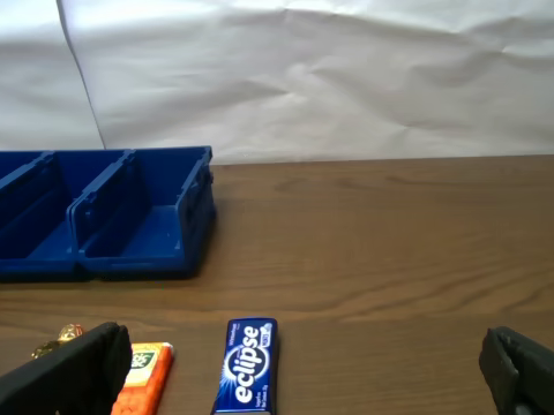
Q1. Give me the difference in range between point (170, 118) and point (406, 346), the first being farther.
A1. That's about 29.9 centimetres.

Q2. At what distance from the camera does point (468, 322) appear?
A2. Depth: 31.0 centimetres.

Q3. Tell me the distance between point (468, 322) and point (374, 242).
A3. I get 13.6 centimetres.

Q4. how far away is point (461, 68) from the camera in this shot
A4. 54.3 centimetres or so.

